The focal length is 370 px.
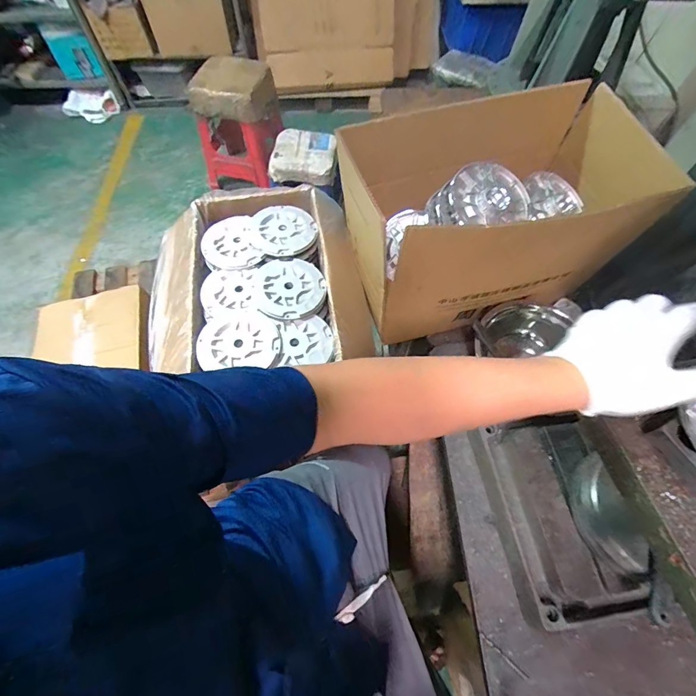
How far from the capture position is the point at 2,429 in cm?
18.6

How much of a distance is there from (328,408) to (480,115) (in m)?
0.630

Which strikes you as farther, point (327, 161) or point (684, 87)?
point (327, 161)

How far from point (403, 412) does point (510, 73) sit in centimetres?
88.1

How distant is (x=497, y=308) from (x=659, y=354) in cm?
41.9

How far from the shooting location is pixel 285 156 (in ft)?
5.112

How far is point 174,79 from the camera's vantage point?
2.101 meters

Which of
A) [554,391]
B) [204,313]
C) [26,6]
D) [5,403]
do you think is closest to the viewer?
[5,403]

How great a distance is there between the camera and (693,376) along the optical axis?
0.306m

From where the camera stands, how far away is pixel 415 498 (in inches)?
36.78

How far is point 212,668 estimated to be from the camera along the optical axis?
275mm

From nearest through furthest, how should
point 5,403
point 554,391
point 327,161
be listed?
point 5,403
point 554,391
point 327,161

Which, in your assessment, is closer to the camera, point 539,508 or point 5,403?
point 5,403

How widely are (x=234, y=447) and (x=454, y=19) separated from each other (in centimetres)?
253.9

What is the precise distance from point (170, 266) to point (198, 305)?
0.462 feet

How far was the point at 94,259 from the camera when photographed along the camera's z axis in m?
1.701

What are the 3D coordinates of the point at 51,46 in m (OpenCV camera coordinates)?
(-1.522, -1.549, 1.899)

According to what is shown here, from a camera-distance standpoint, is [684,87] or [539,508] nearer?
[539,508]

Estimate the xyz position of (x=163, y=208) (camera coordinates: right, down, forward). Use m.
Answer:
(-0.922, -0.697, 1.848)

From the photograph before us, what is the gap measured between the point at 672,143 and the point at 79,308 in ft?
5.962

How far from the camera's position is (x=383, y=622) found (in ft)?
1.746

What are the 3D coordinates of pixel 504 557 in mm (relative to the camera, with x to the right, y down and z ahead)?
(251, 337, 594)

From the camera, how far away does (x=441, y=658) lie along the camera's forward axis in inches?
37.19
